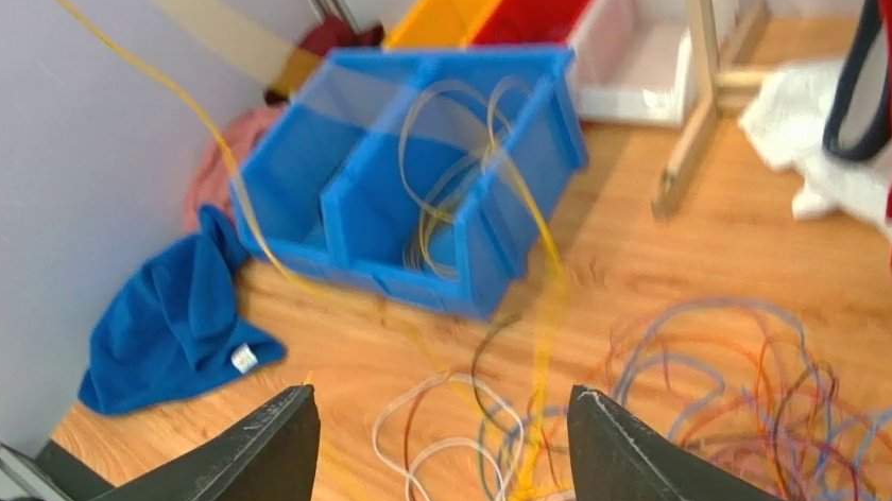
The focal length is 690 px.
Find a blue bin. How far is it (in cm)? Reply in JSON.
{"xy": [336, 204], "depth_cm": 61.3}
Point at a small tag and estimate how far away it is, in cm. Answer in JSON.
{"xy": [245, 361], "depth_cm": 69.0}
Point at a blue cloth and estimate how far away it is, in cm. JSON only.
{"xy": [175, 345], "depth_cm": 74.7}
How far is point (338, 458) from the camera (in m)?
0.59
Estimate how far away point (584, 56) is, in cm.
66.9
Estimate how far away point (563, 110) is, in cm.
60.6
